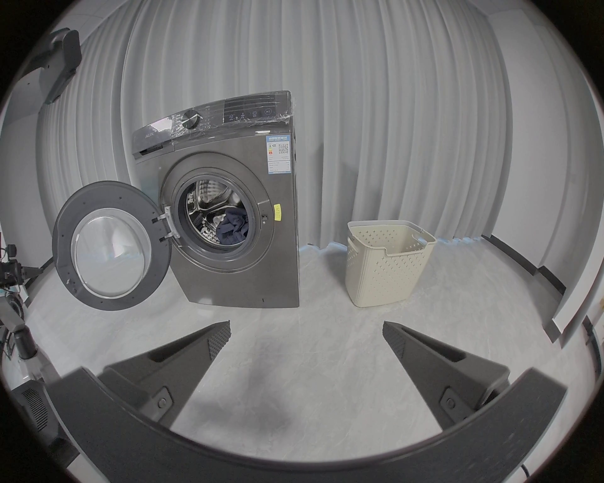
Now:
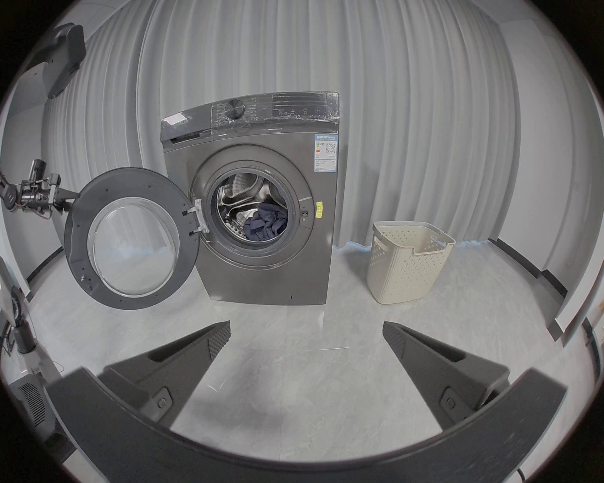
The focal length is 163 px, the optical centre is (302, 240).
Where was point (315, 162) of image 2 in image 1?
[268, 164]
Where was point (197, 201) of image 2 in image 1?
[167, 208]
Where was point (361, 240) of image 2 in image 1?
[343, 241]
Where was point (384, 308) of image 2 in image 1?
[361, 311]
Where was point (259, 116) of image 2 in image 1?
[211, 123]
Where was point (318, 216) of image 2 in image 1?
[277, 219]
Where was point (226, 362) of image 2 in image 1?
hidden
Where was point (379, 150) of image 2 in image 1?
[357, 148]
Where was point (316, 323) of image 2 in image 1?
[288, 327]
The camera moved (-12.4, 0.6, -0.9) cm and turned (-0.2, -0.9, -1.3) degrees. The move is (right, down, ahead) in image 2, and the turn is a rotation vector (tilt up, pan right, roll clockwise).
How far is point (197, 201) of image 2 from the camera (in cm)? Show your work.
In image 1: (167, 208)
Lens distortion: too large to triangulate
Estimated depth ≈ 52.0 cm
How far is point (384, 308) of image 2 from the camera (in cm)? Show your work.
In image 1: (361, 311)
Lens distortion: too large to triangulate
Estimated depth ≈ 73.2 cm
